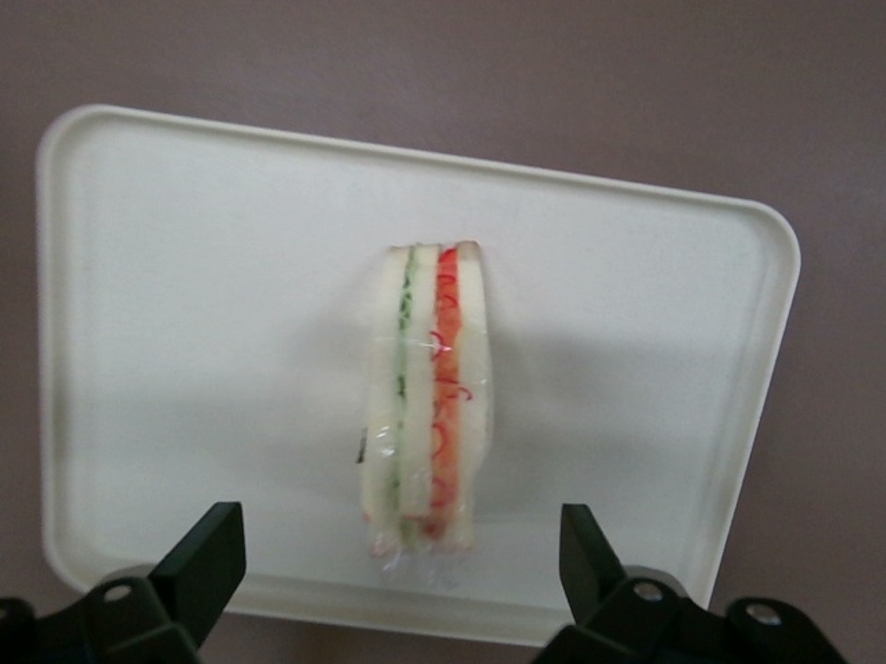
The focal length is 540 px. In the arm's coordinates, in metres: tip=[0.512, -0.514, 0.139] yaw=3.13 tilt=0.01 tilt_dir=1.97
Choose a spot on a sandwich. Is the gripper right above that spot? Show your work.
Sandwich: at (425, 401)
Spot straight below the gripper: (414, 452)
Error right in the picture ≈ 0.004 m
Error up in the picture ≈ 0.016 m
Picture right, in the arm's axes = (cos(yaw), sin(yaw)) = (cos(3.13), sin(3.13)) = (-1.000, 0.012)
Picture up, in the arm's axes = (-sin(yaw), cos(yaw)) = (-0.012, -1.000)
Move = error right · picture right + error up · picture up = 0.004 · (-1.000, 0.012) + 0.016 · (-0.012, -1.000) = (-0.004, -0.016) m
Target = tip + move = (0.512, -0.514) + (-0.004, -0.016) = (0.508, -0.530) m
Distance to move = √((-0.004)² + (-0.016)²) = 0.016 m
Lined up (within 0.02 m)? 0.016 < 0.02, so yes
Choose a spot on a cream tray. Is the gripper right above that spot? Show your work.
Cream tray: at (208, 305)
Spot straight below the gripper: (414, 452)
Error right in the picture ≈ -0.113 m
Error up in the picture ≈ 0.050 m
Picture right, in the arm's axes = (cos(yaw), sin(yaw)) = (cos(3.13), sin(3.13)) = (-1.000, 0.012)
Picture up, in the arm's axes = (-sin(yaw), cos(yaw)) = (-0.012, -1.000)
Move = error right · picture right + error up · picture up = -0.113 · (-1.000, 0.012) + 0.050 · (-0.012, -1.000) = (0.112, -0.051) m
Target = tip + move = (0.512, -0.514) + (0.112, -0.051) = (0.624, -0.565) m
Distance to move = √(0.112² + (-0.051)²) = 0.123 m
Lined up (within 0.02 m)? 0.123 ≥ 0.02, so no
